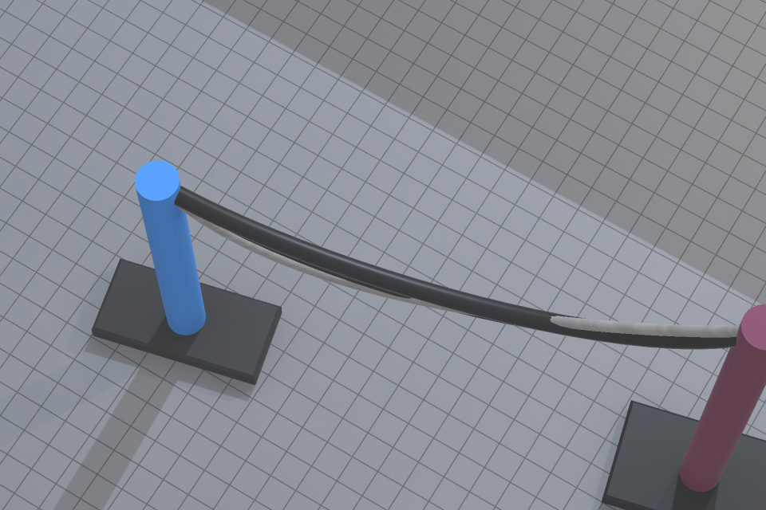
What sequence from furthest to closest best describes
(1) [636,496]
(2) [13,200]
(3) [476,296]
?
1. (2) [13,200]
2. (1) [636,496]
3. (3) [476,296]

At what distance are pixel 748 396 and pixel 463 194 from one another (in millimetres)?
337

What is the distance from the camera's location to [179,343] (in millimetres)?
1458

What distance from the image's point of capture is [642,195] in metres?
1.520

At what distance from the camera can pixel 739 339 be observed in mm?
1193

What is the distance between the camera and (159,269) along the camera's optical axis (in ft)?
4.473

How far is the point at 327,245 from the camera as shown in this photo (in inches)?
59.22

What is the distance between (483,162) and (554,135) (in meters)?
0.056

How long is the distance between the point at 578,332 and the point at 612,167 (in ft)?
0.957

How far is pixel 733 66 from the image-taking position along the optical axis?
5.123ft

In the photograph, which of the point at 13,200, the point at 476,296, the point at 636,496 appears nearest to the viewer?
the point at 476,296

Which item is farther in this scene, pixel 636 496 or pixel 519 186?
pixel 519 186

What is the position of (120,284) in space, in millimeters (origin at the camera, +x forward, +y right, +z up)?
(1475, -179, -20)

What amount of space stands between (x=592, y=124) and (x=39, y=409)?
17.23 inches

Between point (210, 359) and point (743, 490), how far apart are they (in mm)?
364

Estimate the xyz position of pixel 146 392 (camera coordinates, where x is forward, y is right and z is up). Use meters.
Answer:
(1.460, -0.160, -0.093)

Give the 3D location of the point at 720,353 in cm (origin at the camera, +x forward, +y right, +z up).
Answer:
(147.3, 23.0, -6.7)

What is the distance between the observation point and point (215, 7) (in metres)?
1.579

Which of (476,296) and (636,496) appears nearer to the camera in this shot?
(476,296)

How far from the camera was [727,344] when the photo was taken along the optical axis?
47.54 inches

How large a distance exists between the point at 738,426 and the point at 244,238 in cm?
31.8

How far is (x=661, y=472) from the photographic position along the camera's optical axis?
4.671 ft
